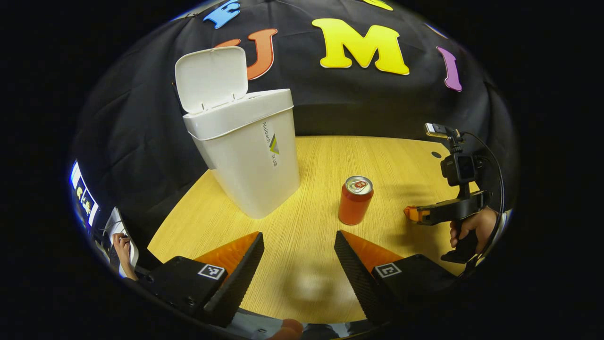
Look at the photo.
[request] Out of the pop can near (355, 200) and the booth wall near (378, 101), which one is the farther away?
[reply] I think the booth wall.
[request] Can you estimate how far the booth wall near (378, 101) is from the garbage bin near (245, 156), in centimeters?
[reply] Estimated: 51.1cm.
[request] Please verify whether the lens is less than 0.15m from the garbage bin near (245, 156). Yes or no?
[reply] No.
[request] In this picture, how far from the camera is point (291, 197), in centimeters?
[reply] Around 40.1cm.
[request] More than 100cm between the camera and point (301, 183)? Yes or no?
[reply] No.
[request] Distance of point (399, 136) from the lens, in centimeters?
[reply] The camera is 55.9cm from point (399, 136).
